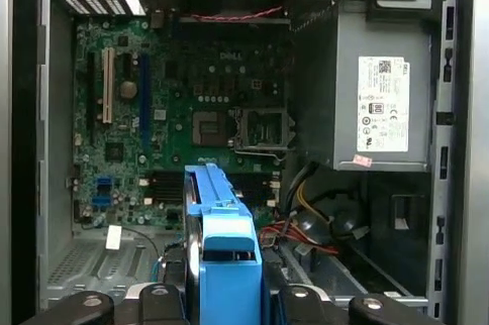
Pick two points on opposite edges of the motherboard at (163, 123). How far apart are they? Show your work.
Actual span ≈ 24.8 cm
Edges: (74, 123), (292, 123)
Span in pixels = 292 - 74 = 218 px
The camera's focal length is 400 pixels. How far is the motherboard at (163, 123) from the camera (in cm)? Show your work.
Distance = focal length × actual span / span in pixels = 400 × 24.8 / 218 = 45.5 cm
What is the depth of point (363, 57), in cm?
32.4
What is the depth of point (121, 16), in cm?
46.2
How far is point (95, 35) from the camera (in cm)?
46.1
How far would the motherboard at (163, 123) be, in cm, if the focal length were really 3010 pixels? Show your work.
Distance = focal length × actual span / span in pixels = 3010 × 24.8 / 218 = 342.4 cm
